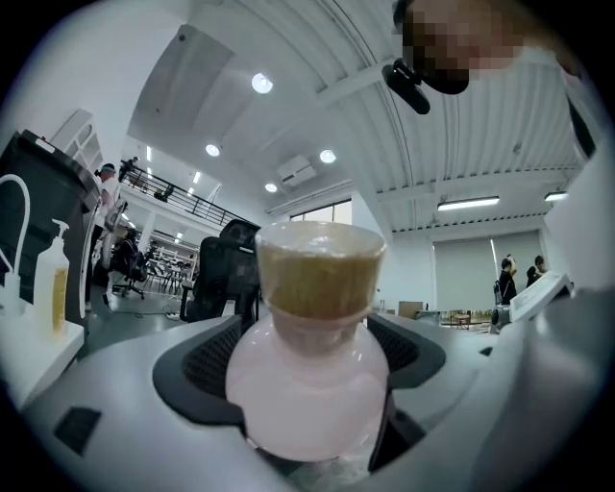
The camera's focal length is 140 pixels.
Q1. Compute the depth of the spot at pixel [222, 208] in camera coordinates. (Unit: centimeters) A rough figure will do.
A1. Looks like 546cm.

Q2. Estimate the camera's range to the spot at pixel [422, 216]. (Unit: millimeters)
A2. 2783mm from the camera.

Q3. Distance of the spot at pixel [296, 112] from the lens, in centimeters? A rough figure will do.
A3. Depth: 323cm.

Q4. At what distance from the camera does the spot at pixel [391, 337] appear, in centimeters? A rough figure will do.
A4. Looks like 7cm.

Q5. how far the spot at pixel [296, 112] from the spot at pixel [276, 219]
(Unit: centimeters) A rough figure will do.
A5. About 486cm apart.

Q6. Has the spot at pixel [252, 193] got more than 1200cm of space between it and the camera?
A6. No.

